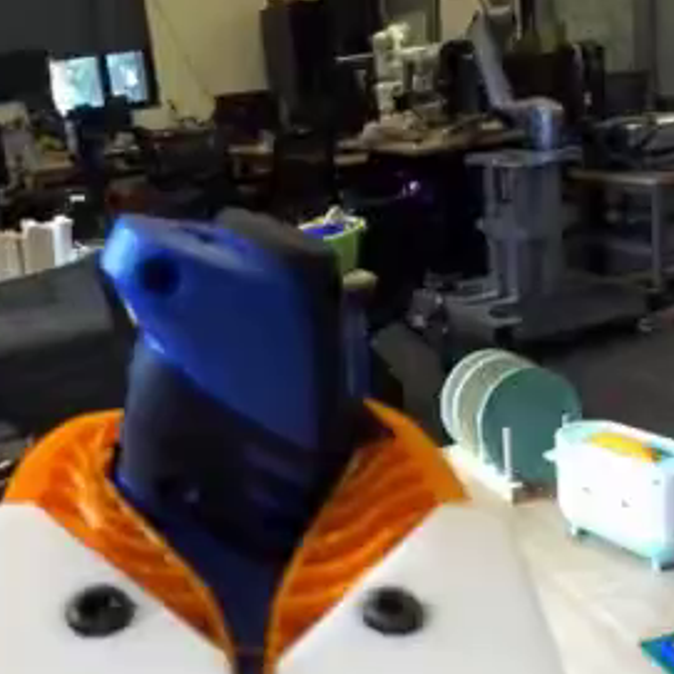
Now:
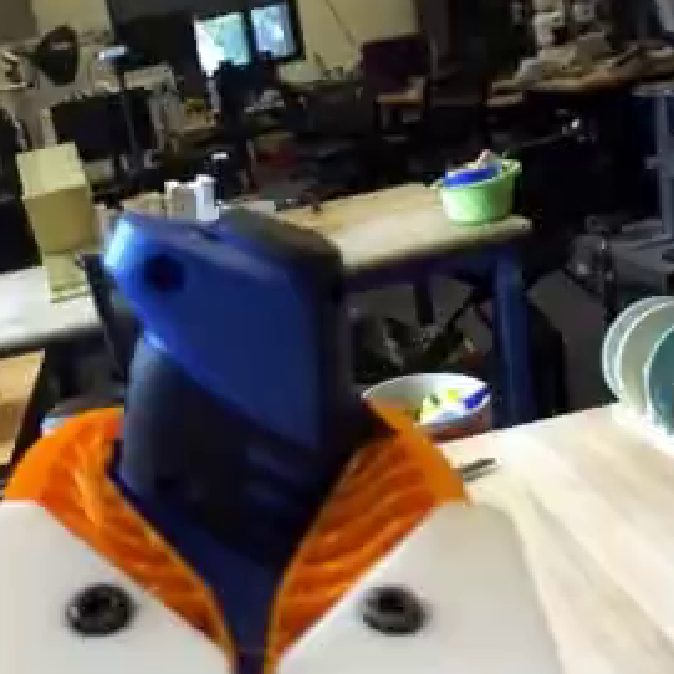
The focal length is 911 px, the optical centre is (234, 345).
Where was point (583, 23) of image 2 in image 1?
[421, 93]
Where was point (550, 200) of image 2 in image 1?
[392, 256]
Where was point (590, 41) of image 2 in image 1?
[427, 110]
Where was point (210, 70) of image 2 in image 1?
[64, 110]
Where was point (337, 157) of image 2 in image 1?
[191, 204]
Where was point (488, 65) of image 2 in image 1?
[335, 125]
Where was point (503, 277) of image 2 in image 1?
[349, 327]
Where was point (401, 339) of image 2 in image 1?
hidden
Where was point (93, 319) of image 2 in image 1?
out of view
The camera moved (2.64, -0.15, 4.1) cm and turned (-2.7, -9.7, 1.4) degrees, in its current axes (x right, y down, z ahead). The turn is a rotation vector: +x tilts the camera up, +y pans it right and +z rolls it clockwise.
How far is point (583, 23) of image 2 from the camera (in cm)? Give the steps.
Match in image 1: (421, 93)
Lens distortion: small
With the camera's turn undone = (421, 93) rotated by (2.7, 9.7, -1.4) degrees = (586, 25)
Disparity in x = 586 - 583 = 3 px, too small to triangulate
Estimated depth ≈ 487.2 cm
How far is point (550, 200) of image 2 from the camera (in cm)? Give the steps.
Match in image 1: (392, 256)
Lens distortion: small
With the camera's turn undone = (392, 256) rotated by (2.7, 9.7, -1.4) degrees = (556, 201)
Disparity in x = 556 - 550 = 6 px, too small to triangulate
Estimated depth ≈ 437.5 cm
